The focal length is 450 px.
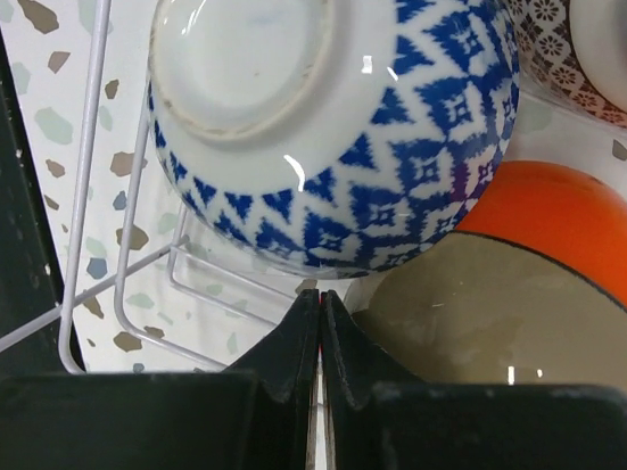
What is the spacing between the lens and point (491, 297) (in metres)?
0.118

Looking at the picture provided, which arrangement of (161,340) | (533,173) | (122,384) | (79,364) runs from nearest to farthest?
(122,384) < (533,173) < (161,340) < (79,364)

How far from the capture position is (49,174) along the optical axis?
0.237m

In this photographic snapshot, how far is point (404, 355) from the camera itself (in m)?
0.120

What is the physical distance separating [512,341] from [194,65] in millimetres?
101

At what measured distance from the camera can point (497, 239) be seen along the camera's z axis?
125 millimetres

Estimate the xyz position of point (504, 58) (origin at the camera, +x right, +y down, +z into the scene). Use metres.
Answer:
(0.044, -0.040, 0.102)

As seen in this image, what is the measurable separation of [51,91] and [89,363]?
0.166 m

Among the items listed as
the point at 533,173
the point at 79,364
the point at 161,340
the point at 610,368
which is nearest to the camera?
the point at 610,368

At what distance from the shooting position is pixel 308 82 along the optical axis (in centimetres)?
8.6

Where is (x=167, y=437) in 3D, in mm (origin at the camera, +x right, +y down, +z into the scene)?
(-10, 14, 31)

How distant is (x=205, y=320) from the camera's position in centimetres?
25.4

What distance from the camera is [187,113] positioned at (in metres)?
0.095

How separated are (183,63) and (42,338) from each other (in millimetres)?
253

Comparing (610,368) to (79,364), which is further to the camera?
(79,364)

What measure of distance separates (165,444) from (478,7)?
101mm

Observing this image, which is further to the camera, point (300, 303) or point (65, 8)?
point (65, 8)

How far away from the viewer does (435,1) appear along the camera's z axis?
0.089m

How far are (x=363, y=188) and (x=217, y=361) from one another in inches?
7.86

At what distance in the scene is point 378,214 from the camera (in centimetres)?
9.9

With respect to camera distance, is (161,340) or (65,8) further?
(161,340)

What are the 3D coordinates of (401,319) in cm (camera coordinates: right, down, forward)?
(2.4, 2.3, 12.3)

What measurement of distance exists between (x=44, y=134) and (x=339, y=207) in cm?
19.9
